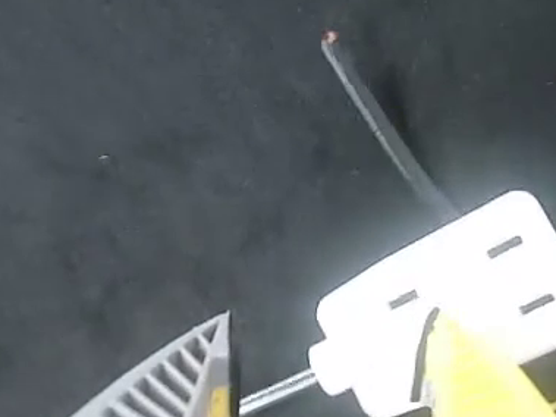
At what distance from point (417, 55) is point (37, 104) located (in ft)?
0.328

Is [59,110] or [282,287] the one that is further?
[59,110]

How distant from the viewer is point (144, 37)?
177mm

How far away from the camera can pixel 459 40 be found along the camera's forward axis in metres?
0.156

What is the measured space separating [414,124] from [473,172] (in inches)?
0.70

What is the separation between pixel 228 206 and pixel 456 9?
7.1 centimetres

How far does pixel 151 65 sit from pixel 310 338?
81mm

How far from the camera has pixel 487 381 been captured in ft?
0.335

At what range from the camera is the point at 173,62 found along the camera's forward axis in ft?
0.570

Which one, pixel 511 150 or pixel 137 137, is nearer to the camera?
pixel 511 150

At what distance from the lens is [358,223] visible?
0.155 m

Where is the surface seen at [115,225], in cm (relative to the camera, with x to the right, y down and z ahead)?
(-4.1, 0.4, 17.0)

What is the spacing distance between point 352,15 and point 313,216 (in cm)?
5.0

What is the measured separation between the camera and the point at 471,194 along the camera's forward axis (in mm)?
149

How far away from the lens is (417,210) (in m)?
0.151

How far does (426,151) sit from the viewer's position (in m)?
0.154

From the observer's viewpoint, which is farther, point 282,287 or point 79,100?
point 79,100

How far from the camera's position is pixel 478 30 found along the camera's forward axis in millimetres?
155

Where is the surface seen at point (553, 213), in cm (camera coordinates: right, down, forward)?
(6.0, 0.1, 14.4)

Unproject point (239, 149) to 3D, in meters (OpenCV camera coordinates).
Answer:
(-0.009, -0.015, 0.165)

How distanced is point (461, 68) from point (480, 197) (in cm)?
3.1
